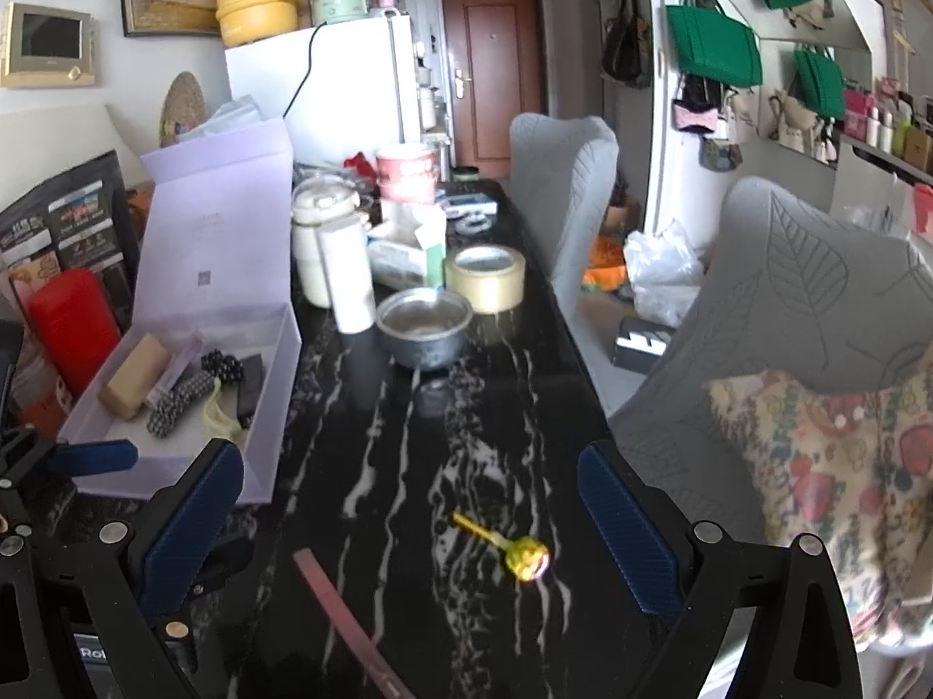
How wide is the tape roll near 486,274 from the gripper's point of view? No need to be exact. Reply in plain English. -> Width-wise, the tape roll near 486,274 comes in at 10 centimetres.
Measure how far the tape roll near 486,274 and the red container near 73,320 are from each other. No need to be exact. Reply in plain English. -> The direct distance between the tape roll near 486,274 and the red container near 73,320 works out to 48 centimetres.
